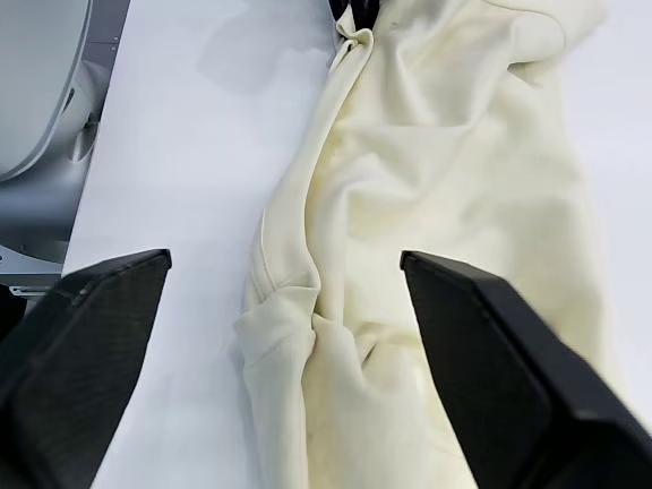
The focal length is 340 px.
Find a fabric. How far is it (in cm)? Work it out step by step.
Location: (437, 152)
Endpoints: (263, 217), (589, 217)
Size in the image = 589 − 263 = 326 px
Actual size ≈ 14.3 cm
Distance from the camera = focal length × actual size / size in the image = 340 × 14.3 / 326 = 14.9 cm
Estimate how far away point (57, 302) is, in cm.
6.3
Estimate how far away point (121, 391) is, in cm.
7.4
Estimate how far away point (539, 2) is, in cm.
18.5
